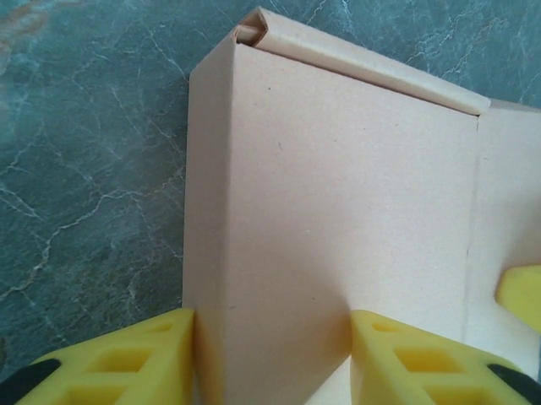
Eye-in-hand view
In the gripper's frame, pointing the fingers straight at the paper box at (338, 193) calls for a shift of 18mm to the right and 36mm up.
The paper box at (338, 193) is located 42mm from the end effector's fingertips.
